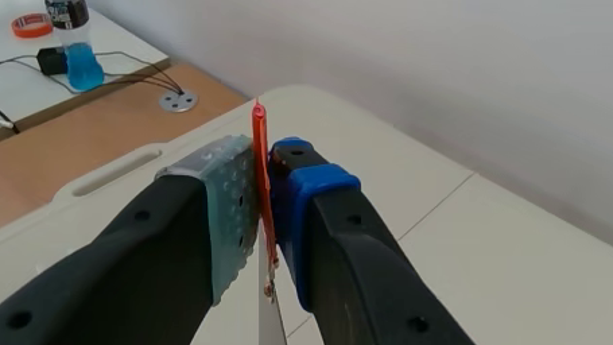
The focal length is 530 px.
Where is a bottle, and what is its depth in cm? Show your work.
Position in the image: (66, 3)
Edge pixels: (56, 36), (88, 26)
Size in the image = sqrt((88 - 56)**2 + (36 - 26)**2) = 34 px
Real size ~ 6.4 cm
Distance from the camera = focal length * real size / size in the image = 530 * 6.4 / 34 = 99.8 cm
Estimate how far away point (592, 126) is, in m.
0.592
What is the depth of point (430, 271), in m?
0.464
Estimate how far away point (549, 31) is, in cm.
57.7
